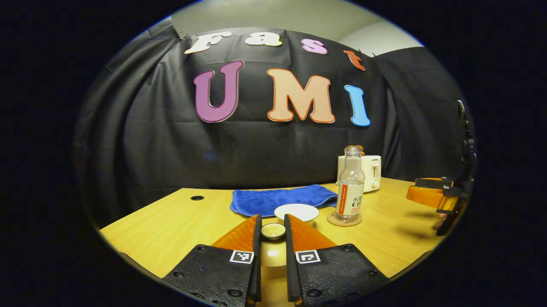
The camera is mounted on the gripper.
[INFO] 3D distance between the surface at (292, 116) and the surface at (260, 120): 14 cm
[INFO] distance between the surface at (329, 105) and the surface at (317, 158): 30 cm
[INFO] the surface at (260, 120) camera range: 55 cm
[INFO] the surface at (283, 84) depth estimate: 53 cm
